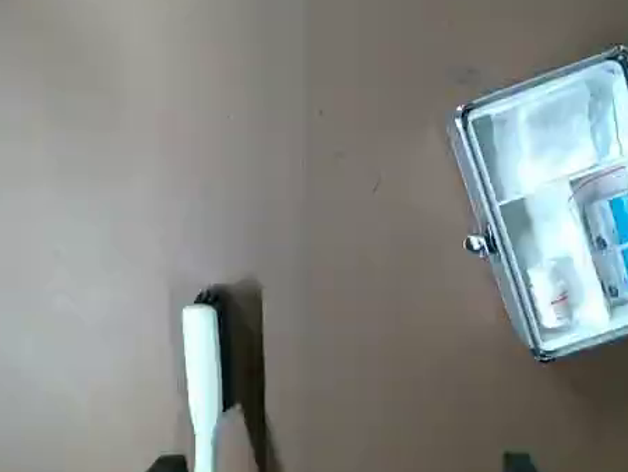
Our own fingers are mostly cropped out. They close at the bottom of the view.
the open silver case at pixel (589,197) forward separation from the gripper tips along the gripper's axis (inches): 14
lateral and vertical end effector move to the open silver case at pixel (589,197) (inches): 8 right, 3 up
